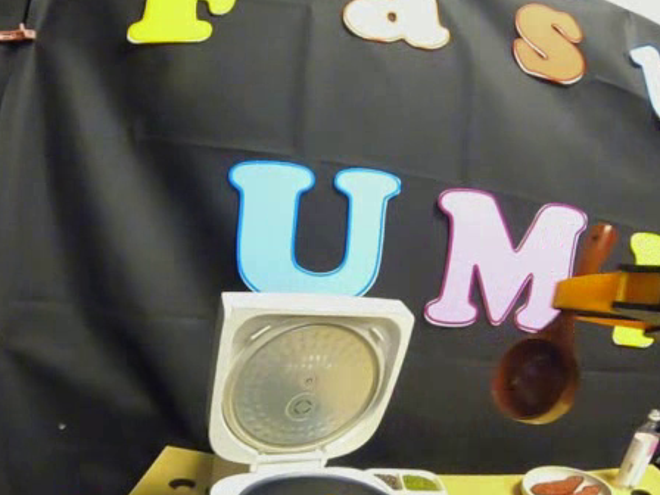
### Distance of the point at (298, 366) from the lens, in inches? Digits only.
20.7

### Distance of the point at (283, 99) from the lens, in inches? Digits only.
35.3

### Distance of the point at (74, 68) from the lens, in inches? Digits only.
32.5

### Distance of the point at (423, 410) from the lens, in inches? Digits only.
35.8

